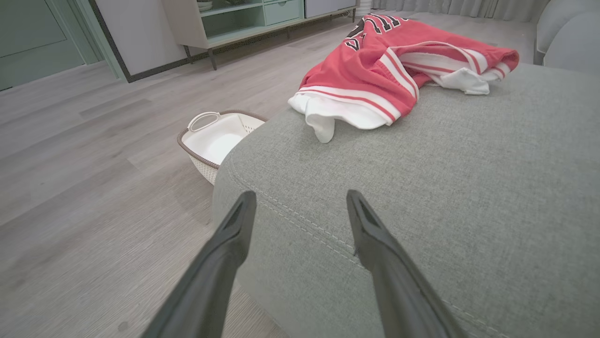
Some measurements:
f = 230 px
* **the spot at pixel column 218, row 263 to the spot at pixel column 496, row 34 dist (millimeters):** 2892
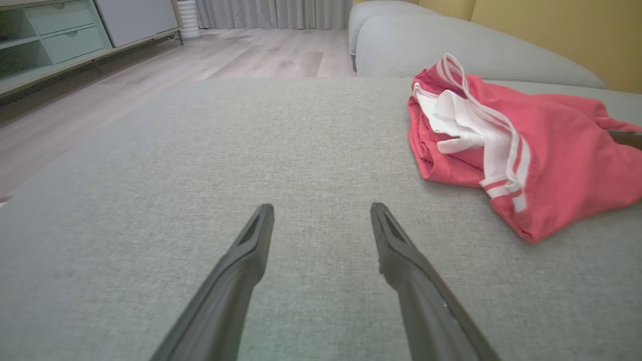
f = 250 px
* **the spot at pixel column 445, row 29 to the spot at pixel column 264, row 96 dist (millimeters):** 825
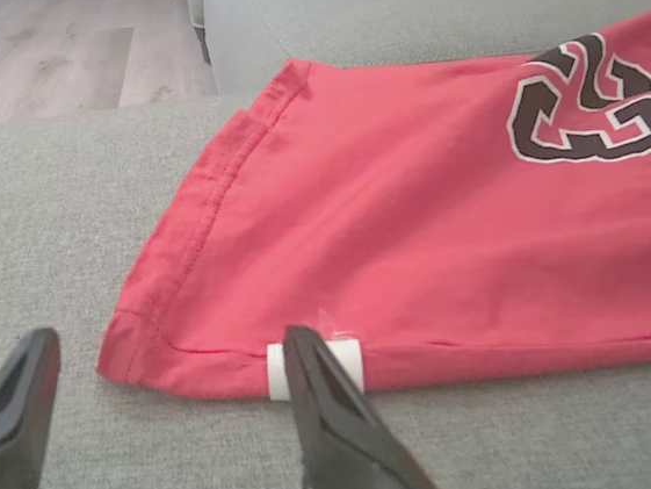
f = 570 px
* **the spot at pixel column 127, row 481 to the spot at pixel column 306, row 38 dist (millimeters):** 584
